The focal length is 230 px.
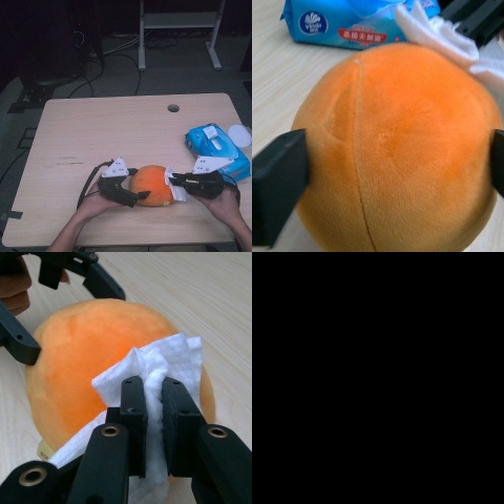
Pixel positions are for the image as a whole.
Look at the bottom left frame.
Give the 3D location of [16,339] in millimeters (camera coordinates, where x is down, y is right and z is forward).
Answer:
(-21, -61, 126)

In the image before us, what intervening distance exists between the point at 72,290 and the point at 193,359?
11.48 inches

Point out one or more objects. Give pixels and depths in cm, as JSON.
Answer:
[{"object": "folded white wipe", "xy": [156, 371], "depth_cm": 10.9}]

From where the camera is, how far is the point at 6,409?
0.22m

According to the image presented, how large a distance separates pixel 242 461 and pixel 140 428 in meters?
0.03

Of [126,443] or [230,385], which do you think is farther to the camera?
[230,385]

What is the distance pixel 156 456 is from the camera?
0.09m

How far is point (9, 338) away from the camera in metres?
0.13

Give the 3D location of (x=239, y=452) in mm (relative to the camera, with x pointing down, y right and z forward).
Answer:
(19, 29, 58)

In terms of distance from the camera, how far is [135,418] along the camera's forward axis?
0.07m

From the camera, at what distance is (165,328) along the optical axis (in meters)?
0.14

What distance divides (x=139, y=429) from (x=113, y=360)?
5.2 cm

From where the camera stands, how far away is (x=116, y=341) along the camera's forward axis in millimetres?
121

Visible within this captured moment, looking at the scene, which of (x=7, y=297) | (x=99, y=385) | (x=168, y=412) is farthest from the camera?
(x=7, y=297)

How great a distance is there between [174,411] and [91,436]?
28 mm

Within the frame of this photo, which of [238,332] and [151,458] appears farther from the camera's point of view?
[238,332]

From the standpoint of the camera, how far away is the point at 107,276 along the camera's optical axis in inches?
7.25

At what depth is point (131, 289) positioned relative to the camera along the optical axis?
1.182 feet
